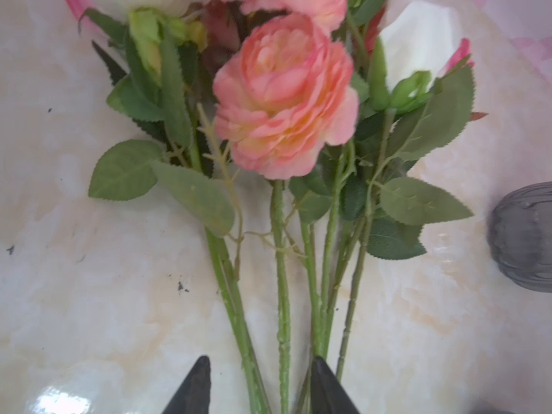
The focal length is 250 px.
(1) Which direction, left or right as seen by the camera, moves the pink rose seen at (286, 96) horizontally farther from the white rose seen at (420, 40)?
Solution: Left.
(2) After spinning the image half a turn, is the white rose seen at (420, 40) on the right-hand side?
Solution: No.
